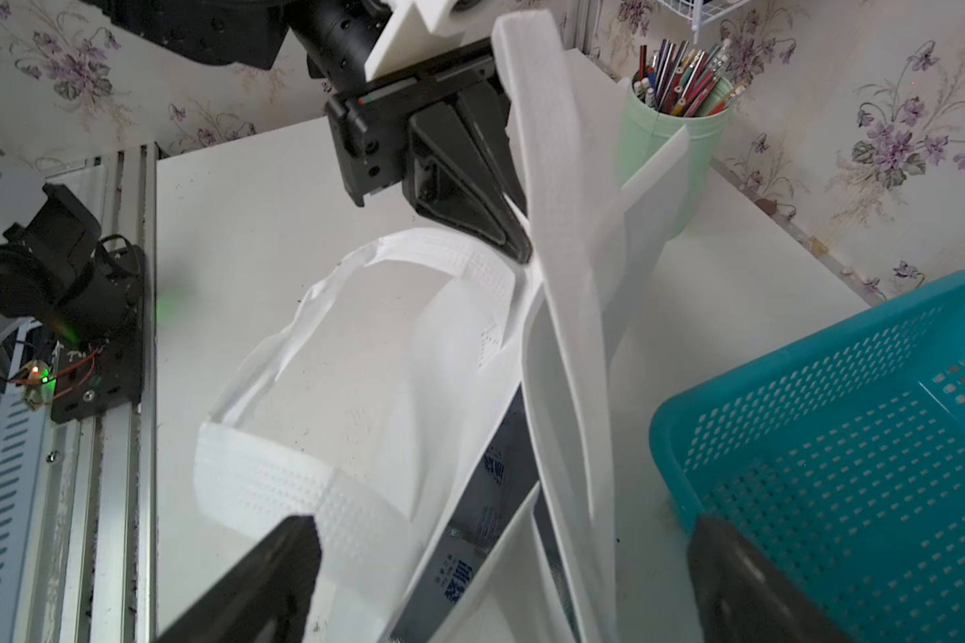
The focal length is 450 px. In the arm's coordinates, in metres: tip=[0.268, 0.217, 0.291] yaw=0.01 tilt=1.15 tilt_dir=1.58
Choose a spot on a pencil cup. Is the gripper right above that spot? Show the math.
Pencil cup: pixel (649, 128)
Going straight down, the gripper lands at: (500, 637)
Offset right in the picture: about 0.145 m
Offset up in the picture: about 0.368 m
Picture right, in the arm's axes = (cos(yaw), sin(yaw)) = (cos(0.01), sin(0.01)) = (1.000, 0.010)
Picture up, in the arm's axes = (-sin(yaw), cos(yaw)) = (-0.010, 1.000)
Move = offset right * picture right + offset up * picture up = 0.145 * (1.000, 0.010) + 0.368 * (-0.010, 1.000) = (0.141, 0.369) m
Goal = tip + move = (0.268, 0.217) + (0.141, 0.369) = (0.409, 0.586) m
Distance to move = sqrt(0.141^2 + 0.369^2) = 0.395 m
Lined up (within 0.02 m)? 0.395 >= 0.02, so no
